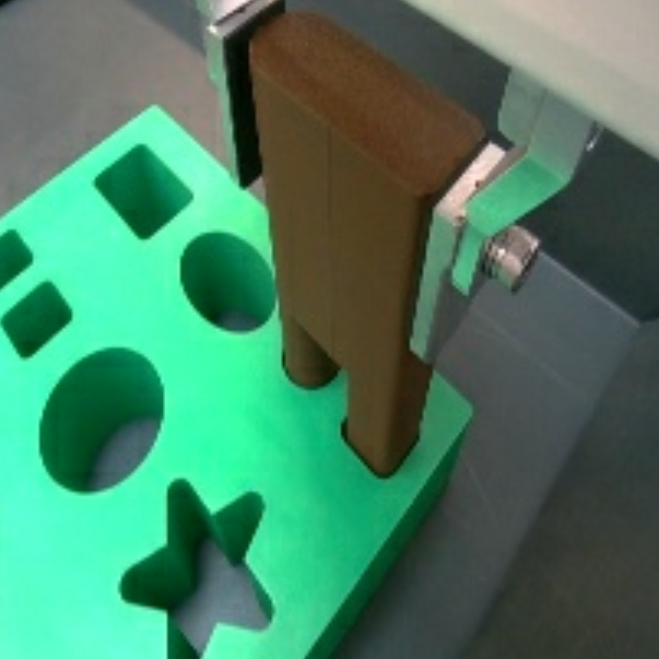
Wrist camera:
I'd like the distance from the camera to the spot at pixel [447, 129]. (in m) 0.115 meters
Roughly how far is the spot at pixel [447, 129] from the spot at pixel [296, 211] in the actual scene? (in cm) 4.9 centimeters
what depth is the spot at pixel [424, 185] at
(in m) 0.108 meters
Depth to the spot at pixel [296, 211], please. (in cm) 14.7 centimeters
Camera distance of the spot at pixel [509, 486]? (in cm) 25.6 centimeters
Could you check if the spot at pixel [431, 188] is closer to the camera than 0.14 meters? yes
